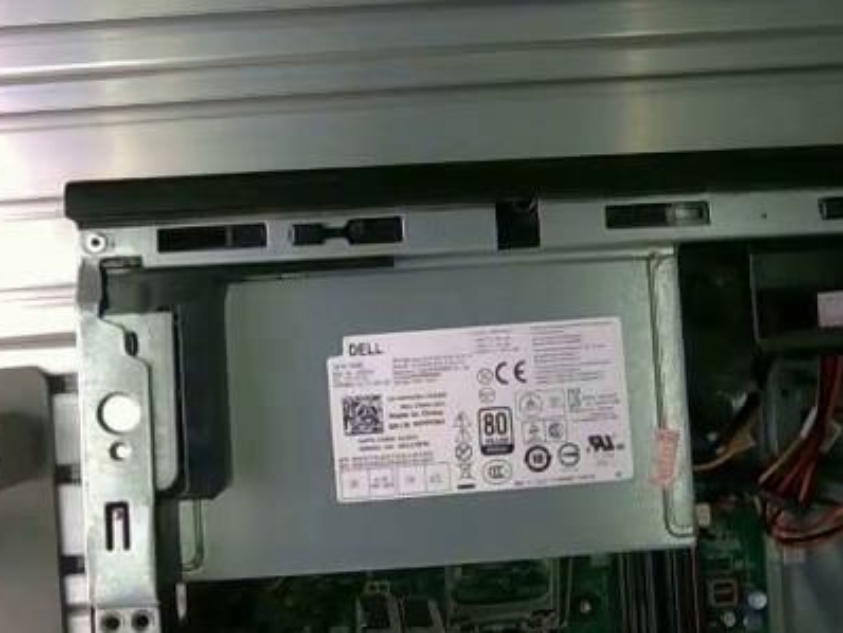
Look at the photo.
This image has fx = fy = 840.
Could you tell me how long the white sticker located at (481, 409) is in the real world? Roughly 7.7 cm at its longest.
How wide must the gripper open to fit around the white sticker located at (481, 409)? Something like 4.1 cm.
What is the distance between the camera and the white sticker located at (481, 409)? Maybe 21.7 cm.
